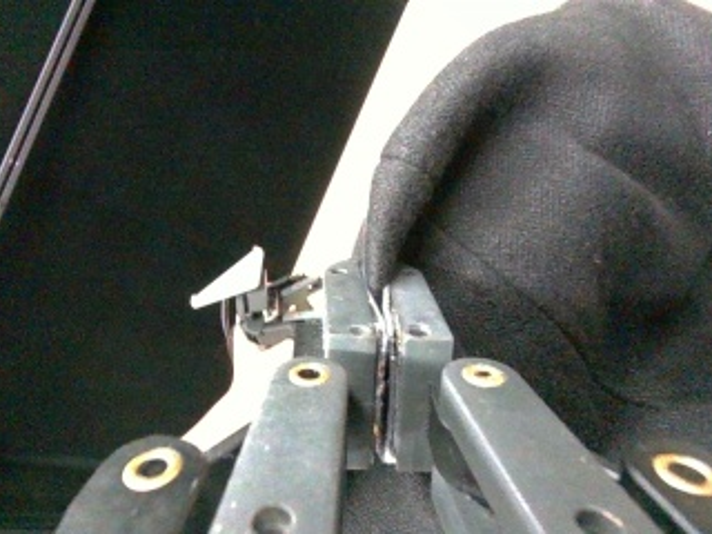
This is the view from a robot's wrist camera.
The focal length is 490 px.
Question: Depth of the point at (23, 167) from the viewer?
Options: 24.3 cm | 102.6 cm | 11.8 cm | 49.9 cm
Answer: 102.6 cm

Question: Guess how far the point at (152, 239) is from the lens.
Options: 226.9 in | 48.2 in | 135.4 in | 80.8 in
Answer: 48.2 in

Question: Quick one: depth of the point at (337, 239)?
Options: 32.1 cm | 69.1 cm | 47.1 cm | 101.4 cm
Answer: 69.1 cm

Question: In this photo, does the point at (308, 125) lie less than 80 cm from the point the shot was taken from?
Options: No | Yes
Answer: No

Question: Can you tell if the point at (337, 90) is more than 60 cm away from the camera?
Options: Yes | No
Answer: Yes

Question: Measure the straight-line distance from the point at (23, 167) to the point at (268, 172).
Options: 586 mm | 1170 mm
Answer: 586 mm

